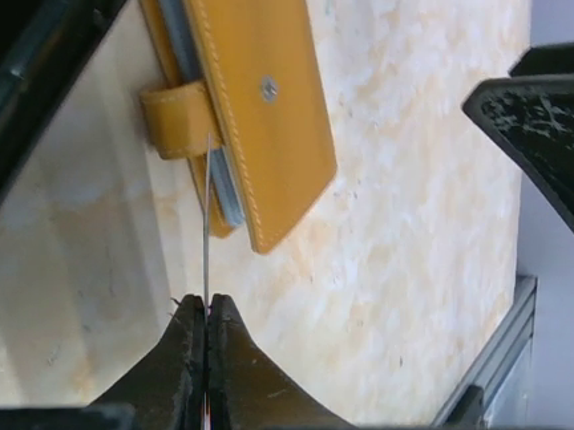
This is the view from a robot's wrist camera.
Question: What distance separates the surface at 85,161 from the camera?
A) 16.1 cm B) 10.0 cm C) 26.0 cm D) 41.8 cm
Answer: A)

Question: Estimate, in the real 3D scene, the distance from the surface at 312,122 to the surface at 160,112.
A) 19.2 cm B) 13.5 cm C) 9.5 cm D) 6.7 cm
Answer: D)

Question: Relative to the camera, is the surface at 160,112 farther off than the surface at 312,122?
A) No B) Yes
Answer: A)

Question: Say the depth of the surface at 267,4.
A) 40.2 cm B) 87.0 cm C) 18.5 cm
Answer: C)

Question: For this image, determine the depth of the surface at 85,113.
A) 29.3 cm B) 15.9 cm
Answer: B)

